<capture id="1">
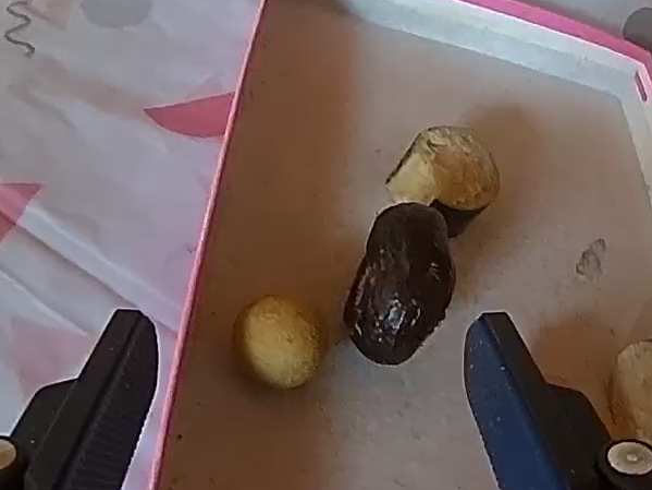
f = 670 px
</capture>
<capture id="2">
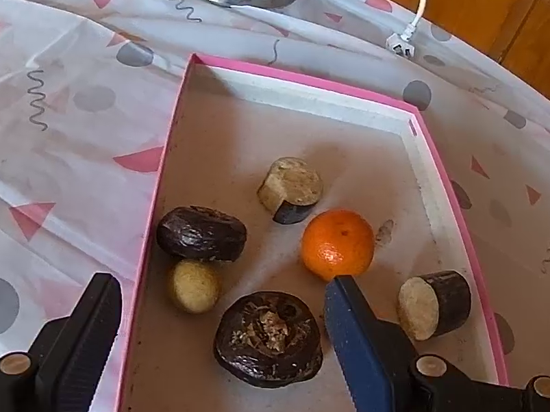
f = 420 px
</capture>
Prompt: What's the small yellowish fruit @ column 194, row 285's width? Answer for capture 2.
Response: Approx. 2.3 centimetres

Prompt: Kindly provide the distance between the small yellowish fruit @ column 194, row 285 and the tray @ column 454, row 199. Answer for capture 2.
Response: Approx. 18.0 centimetres

